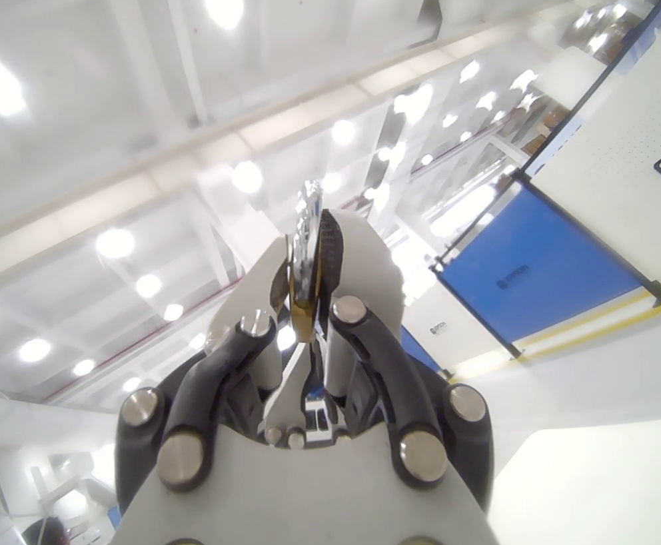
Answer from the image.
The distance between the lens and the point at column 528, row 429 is 205.6 centimetres.
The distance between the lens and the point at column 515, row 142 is 659.1 centimetres.
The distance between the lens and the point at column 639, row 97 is 142.7 centimetres.
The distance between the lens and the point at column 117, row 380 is 542.1 centimetres.
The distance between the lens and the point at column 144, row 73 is 257.8 centimetres.
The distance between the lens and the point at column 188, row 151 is 315.6 centimetres.
